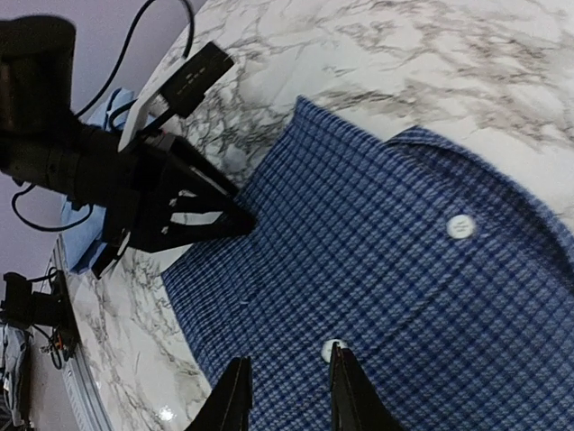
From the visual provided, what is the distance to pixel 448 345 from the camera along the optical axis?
0.128m

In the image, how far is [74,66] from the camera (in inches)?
18.09

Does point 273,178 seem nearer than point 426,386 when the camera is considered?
No

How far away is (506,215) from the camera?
14.2 cm

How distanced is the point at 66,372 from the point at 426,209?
0.606 metres

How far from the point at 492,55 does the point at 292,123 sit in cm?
16.9

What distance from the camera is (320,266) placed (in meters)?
0.182

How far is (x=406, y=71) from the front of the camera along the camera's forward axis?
0.219 metres

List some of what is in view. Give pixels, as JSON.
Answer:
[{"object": "white button", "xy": [328, 352]}]

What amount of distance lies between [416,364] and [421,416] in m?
0.029

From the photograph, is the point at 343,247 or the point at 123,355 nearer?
the point at 343,247

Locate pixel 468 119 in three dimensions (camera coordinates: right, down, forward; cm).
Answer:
(12.4, -6.5, 18.1)

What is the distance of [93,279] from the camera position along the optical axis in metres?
0.414

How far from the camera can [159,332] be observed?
28.8cm

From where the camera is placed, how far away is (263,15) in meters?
0.367

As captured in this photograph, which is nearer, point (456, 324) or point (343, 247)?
point (456, 324)

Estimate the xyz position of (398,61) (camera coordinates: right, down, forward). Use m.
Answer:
(0.093, -0.127, 0.225)
